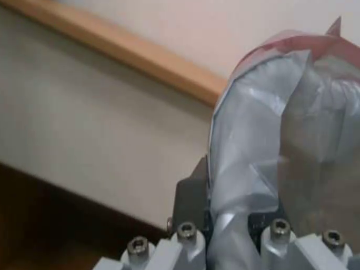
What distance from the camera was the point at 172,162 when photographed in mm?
334

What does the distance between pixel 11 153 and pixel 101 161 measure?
0.125 metres

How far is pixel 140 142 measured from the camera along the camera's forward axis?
0.334 meters

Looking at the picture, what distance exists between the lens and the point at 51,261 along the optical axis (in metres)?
0.556

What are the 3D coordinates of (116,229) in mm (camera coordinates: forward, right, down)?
(705, -170, 193)

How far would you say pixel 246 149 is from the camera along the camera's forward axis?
0.111 m

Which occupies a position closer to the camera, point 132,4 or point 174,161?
point 174,161

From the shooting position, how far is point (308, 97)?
12.0 cm

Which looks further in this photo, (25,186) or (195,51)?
(195,51)

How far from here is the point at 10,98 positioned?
1.136 ft

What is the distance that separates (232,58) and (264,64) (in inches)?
19.99

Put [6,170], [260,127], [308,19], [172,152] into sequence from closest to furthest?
1. [260,127]
2. [172,152]
3. [6,170]
4. [308,19]

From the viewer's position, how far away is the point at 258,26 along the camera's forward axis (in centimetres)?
58.5

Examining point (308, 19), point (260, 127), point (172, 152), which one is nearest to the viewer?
point (260, 127)

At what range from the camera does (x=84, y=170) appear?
14.00 inches

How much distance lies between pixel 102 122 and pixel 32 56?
0.100 meters

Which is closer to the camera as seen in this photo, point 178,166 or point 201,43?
point 178,166

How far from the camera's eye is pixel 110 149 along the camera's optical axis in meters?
0.342

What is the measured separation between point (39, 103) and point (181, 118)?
0.599 ft

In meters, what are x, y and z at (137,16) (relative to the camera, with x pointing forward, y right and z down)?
(0.611, -0.094, -0.203)

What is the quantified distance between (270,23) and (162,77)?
0.390 meters

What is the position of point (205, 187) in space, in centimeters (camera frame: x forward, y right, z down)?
(12.4, 1.3, 1.9)

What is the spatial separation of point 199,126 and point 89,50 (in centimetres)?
14.7
